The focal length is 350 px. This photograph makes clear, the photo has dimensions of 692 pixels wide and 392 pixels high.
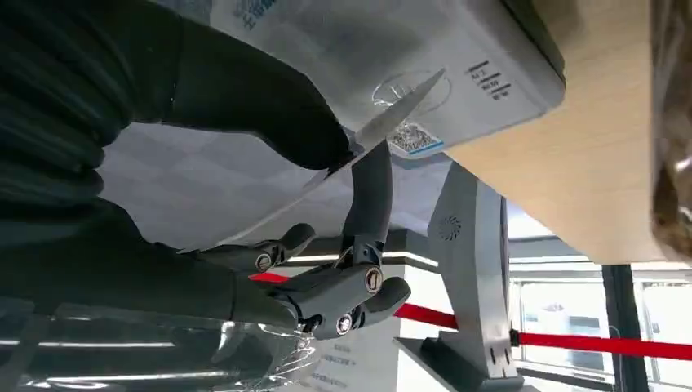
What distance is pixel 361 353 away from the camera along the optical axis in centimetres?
320.8

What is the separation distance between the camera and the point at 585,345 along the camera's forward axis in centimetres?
125.6

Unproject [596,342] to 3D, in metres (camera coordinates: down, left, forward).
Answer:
(0.512, -0.888, 1.243)

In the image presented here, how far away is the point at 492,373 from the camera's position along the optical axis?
3.518ft

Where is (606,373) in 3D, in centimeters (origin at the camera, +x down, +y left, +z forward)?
(149.1, -221.6, 297.6)

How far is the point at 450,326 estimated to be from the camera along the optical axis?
1.185 m

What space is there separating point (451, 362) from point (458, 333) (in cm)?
10.3

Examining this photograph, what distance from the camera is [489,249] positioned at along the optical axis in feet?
4.261

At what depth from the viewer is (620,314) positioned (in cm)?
290.8

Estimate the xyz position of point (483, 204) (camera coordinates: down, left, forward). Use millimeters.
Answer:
(22, -516, 1327)

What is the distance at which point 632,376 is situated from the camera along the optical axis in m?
2.665

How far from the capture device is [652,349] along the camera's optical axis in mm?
1139

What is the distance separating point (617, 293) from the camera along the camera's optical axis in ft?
9.733
